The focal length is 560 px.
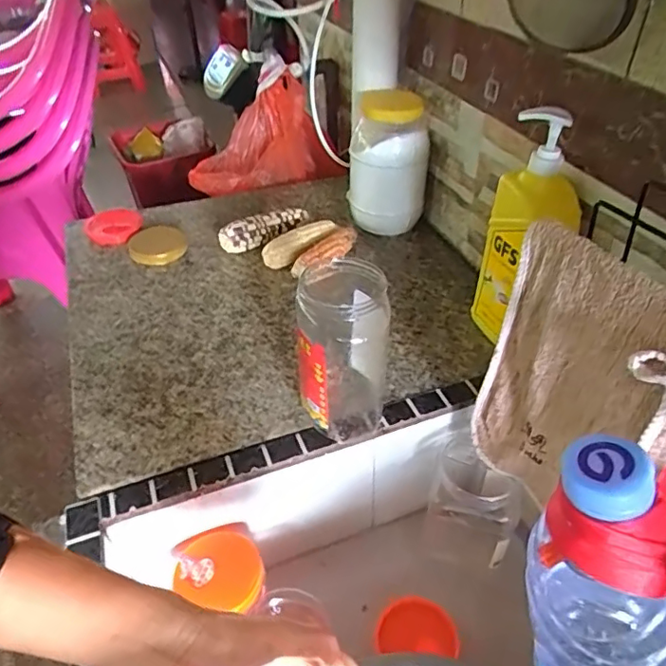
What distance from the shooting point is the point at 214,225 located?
0.962m

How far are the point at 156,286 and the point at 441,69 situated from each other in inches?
20.61

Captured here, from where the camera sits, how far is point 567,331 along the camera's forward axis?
445 millimetres

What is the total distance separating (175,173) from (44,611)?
1231 millimetres

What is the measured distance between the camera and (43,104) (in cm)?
121.1

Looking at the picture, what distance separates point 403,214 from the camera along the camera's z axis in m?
0.891

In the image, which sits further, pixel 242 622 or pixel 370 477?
pixel 370 477

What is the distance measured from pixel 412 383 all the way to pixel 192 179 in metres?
0.658

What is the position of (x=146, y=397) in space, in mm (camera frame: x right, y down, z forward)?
(-218, 75, 653)

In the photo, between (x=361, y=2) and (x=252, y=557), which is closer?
(x=252, y=557)

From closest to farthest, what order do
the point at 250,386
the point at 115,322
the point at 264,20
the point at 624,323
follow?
1. the point at 624,323
2. the point at 250,386
3. the point at 115,322
4. the point at 264,20

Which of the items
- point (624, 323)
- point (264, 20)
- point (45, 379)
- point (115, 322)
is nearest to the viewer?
point (624, 323)

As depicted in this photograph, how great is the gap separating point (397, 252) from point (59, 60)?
33.52 inches

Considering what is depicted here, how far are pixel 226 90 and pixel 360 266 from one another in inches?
52.66

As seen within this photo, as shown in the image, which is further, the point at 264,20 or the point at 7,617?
the point at 264,20

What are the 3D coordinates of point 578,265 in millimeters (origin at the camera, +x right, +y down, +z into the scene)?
(180, -50, 410)

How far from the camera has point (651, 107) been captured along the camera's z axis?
1.640 feet

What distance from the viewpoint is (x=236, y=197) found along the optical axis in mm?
1018

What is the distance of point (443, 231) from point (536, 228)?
0.488m

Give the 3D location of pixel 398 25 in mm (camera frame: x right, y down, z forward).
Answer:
(99, -464, 841)

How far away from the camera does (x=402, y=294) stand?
2.616 feet

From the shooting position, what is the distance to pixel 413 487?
2.311 ft

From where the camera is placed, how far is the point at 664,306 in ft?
1.188
